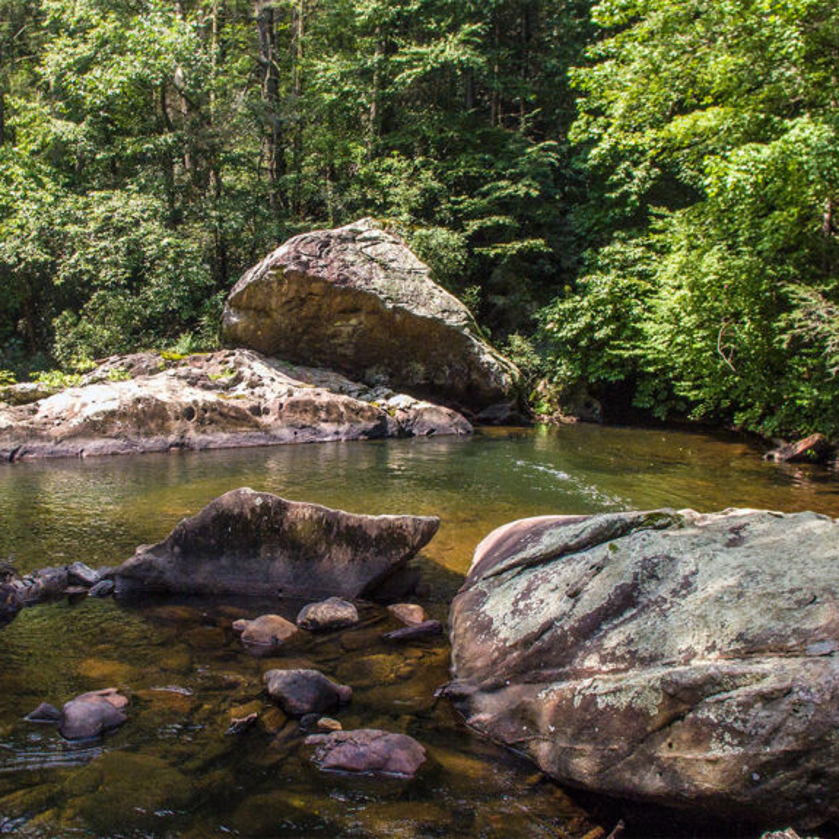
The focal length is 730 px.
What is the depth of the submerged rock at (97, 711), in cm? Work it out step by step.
Opposite edges: (58, 726), (129, 702)
Real size ≈ 43.4 cm
Size in pixels = √((129 - 58)² + (726 - 702)²) = 75 px
Depth = focal length · real size / size in pixels = 730 · 43.4 / 75 = 422.4 cm
